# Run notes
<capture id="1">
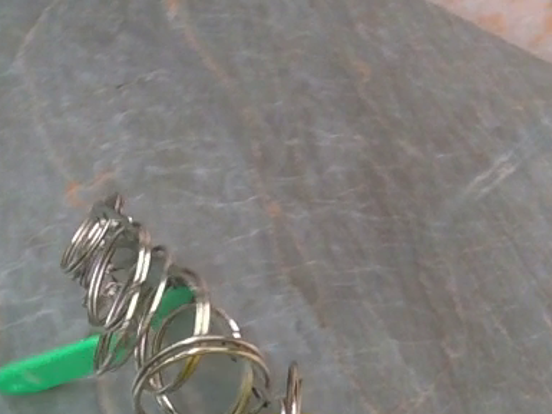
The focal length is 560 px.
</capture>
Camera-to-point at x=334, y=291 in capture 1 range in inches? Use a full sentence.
The point at x=334, y=291 in capture 1 has a depth from the camera of 11.3in.
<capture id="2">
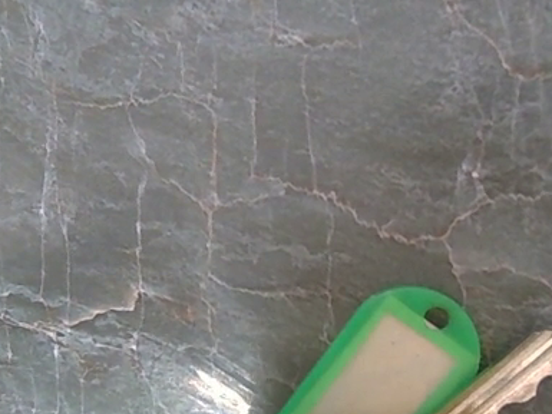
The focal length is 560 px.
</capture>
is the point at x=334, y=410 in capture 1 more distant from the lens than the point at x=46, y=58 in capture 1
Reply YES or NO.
NO
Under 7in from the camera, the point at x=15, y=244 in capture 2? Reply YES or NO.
YES
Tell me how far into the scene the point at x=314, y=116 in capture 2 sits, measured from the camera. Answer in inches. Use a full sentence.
The depth of the point at x=314, y=116 in capture 2 is 3.7in.
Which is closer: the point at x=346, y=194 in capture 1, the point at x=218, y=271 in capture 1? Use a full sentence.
Depth-wise, of the point at x=346, y=194 in capture 1 and the point at x=218, y=271 in capture 1, the nearer is the point at x=218, y=271 in capture 1.
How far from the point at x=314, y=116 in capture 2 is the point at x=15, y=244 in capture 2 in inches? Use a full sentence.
The actual distance between the point at x=15, y=244 in capture 2 and the point at x=314, y=116 in capture 2 is close to 2.7in.
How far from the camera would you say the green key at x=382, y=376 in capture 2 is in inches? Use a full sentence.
Relative to the camera, the green key at x=382, y=376 in capture 2 sits at a depth of 3.6in.
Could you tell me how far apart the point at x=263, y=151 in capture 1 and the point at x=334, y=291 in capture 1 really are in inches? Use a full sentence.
The 3D distance between the point at x=263, y=151 in capture 1 and the point at x=334, y=291 in capture 1 comes to 3.7in.
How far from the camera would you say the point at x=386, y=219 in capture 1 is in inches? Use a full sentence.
The point at x=386, y=219 in capture 1 sits 13.5in from the camera.
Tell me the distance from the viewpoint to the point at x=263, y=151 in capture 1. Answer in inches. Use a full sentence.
The point at x=263, y=151 in capture 1 has a depth from the camera of 12.8in.
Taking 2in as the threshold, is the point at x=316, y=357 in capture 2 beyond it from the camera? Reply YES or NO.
YES
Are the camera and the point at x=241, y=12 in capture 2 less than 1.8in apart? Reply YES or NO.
NO
